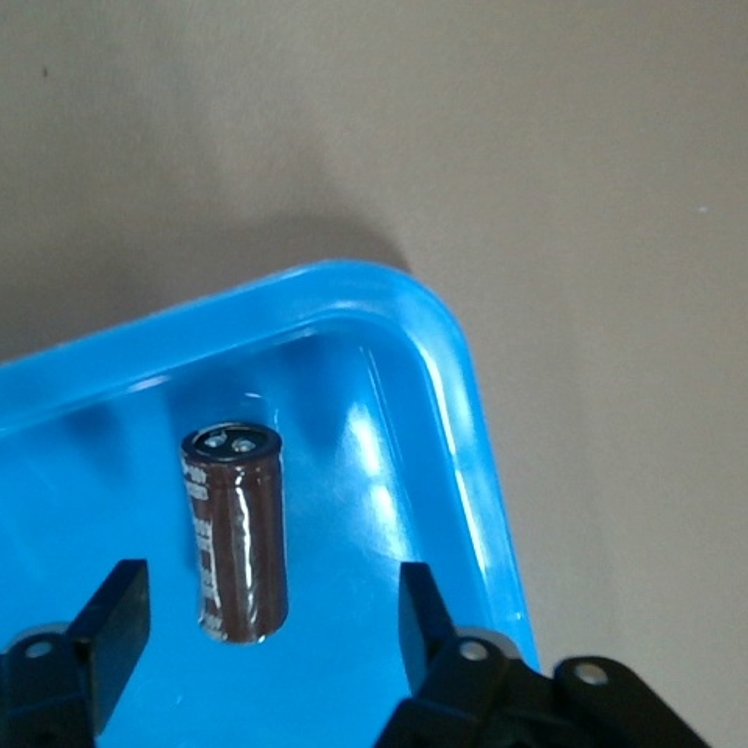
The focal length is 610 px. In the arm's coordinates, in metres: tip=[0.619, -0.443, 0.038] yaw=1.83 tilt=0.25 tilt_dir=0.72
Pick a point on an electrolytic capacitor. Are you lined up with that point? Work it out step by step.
Electrolytic capacitor: at (232, 524)
Spot straight below the gripper: (269, 575)
Error right in the image ≈ -0.010 m
Error up in the image ≈ 0.020 m
Image right, in the arm's axes = (cos(yaw), sin(yaw)) = (cos(1.83), sin(1.83)) = (-0.256, 0.967)
Image up, in the arm's axes = (-sin(yaw), cos(yaw)) = (-0.967, -0.256)
Move = error right · image right + error up · image up = -0.010 · (-0.256, 0.967) + 0.020 · (-0.967, -0.256) = (-0.017, -0.015) m
New position = tip + move = (0.619, -0.443) + (-0.017, -0.015) = (0.602, -0.458) m
Distance to move = √((-0.017)² + (-0.015)²) = 0.023 m
Lined up (within 0.02 m)? 0.023 ≥ 0.02, so no
